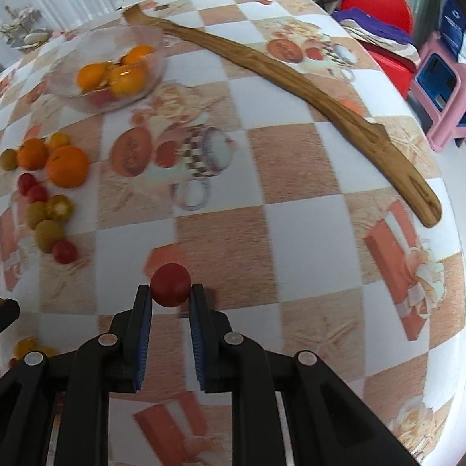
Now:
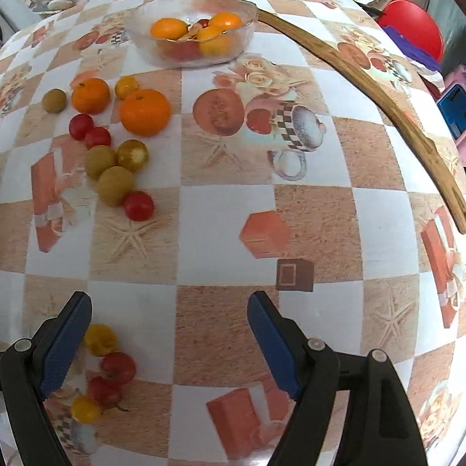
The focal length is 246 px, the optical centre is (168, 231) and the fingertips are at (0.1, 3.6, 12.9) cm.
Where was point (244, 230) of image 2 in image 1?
[148, 264]
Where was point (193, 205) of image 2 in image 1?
[105, 246]
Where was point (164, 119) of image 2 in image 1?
[83, 170]
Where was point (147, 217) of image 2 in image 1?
[71, 260]
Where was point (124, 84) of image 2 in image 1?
[54, 141]
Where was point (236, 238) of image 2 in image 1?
[140, 272]
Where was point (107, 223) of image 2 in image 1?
[48, 266]
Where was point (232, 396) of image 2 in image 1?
[153, 410]
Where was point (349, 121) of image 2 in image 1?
[265, 130]
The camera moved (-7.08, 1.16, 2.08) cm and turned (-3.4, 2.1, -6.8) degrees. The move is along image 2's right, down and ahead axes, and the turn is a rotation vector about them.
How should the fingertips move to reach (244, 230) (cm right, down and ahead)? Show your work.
Match in image 1: (148, 264)
Lens distortion: small
With the camera's turn undone = (148, 264) rotated by (3.4, -2.1, 6.8) degrees = (136, 246)
Parallax in x = 136 − 244 = -108 px
Pixels from centre = 136 − 168 = -32 px
Depth = (focal length × move right − pixels from centre × move ahead) / parallax = (246 × (-7.08) − (-32) × 2.08) / (-108) = (-1741.68 − (-66.56)) / (-108) = -1675.12 / (-108) = 15.5 cm
Right of the camera ≈ 5.0 cm
Down from the camera ≈ -0.1 cm
Offset = (right, down, depth) − fingertips = (5.0, -0.1, 15.5) − (0.1, 3.6, 12.9) = (4.9, -3.7, 2.6) cm
Is that point where the fingertips would close? no
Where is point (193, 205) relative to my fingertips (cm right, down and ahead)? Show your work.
Match in image 1: (105, 246)
Lens distortion: small
With the camera's turn undone = (105, 246) rotated by (3.4, -2.1, 6.8) degrees = (95, 223)
Parallax in x = 95 − 193 = -98 px
Pixels from centre = 95 − 168 = -73 px
Depth = (focal length × move right − pixels from centre × move ahead) / parallax = (246 × (-7.08) − (-73) × 2.08) / (-98) = (-1741.68 − (-151.84)) / (-98) = -1589.84 / (-98) = 16.2 cm
Right of the camera = (x − centre x) × depth / focal length = (193 − 168) × 16.2 / 246 = 1.6 cm
Down from the camera = (y − centre y) × depth / focal length = (205 − 231) × 16.2 / 246 = -1.7 cm
Offset = (right, down, depth) − fingertips = (1.6, -1.7, 16.2) − (0.1, 3.6, 12.9) = (1.5, -5.3, 3.3) cm
Is that point where the fingertips would close? no
